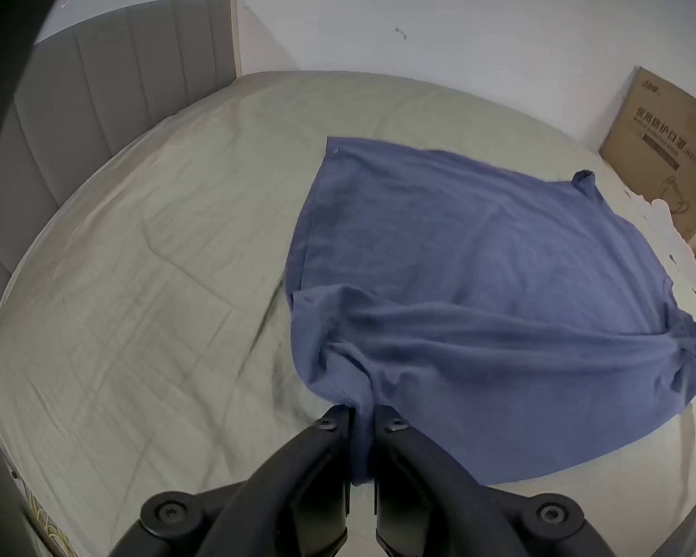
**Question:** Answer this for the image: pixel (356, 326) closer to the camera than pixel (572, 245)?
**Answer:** Yes

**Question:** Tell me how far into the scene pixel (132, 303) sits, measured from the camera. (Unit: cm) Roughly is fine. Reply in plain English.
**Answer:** Estimated at 18 centimetres.

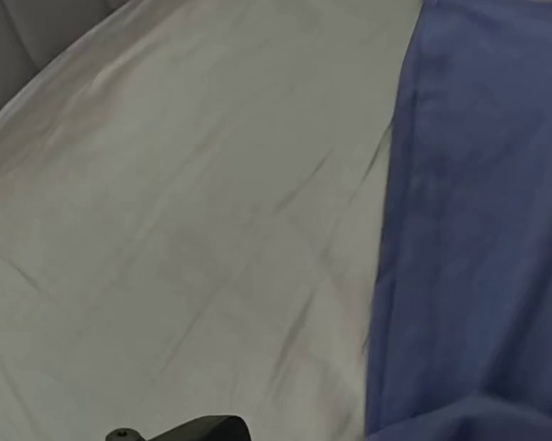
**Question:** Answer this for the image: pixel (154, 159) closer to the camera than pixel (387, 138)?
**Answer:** No

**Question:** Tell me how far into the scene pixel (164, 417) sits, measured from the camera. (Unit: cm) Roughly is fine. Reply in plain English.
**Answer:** Estimated at 18 centimetres.

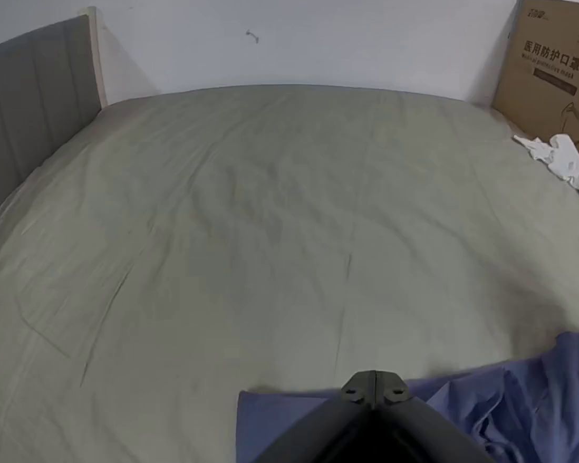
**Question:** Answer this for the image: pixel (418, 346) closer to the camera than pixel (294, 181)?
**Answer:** Yes

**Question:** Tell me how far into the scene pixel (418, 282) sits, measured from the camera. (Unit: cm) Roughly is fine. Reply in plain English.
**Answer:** Estimated at 30 centimetres.

